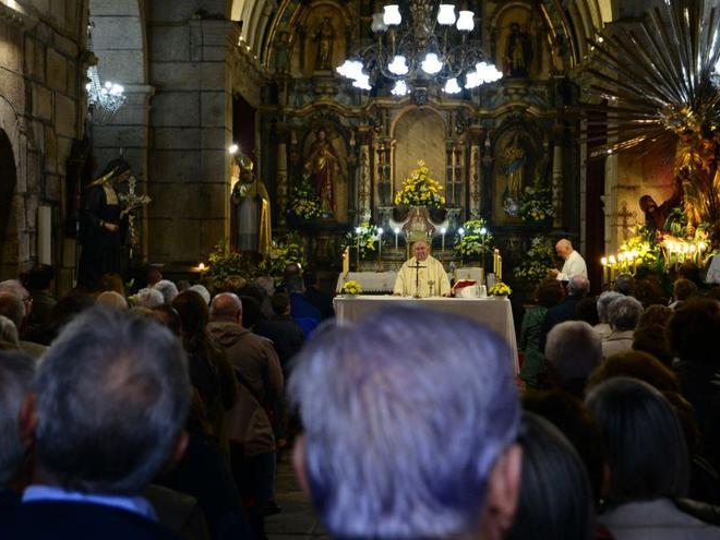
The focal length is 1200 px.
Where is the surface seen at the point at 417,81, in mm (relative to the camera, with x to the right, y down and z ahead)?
(877, -2890, 18419)

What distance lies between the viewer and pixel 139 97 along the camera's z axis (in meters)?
16.4

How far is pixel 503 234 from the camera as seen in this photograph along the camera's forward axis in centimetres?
2180

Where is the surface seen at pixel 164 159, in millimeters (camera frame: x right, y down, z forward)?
(-2712, -1527, 16785)

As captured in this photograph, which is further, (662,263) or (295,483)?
(662,263)

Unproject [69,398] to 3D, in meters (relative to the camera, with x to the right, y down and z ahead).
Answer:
(-0.48, 0.21, 2.00)

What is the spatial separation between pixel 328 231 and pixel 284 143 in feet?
5.84

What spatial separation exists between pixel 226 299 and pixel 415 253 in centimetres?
702

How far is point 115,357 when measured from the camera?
2.04 meters

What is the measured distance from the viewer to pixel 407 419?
4.47 ft

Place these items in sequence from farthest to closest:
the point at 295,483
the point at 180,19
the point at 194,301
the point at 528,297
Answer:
the point at 528,297 → the point at 180,19 → the point at 295,483 → the point at 194,301

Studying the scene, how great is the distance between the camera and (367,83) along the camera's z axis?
651 inches

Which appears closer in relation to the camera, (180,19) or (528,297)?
(180,19)

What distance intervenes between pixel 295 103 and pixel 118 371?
795 inches

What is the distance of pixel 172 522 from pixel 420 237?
18.1 meters

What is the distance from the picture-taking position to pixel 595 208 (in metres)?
19.9

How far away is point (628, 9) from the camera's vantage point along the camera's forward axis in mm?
17227

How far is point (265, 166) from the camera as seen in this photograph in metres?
21.6

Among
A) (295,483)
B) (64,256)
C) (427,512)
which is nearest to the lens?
(427,512)

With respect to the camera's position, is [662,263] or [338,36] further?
[338,36]

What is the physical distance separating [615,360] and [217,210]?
44.3 feet

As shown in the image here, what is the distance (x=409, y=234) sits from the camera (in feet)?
68.5

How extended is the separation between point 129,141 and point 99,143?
39 cm
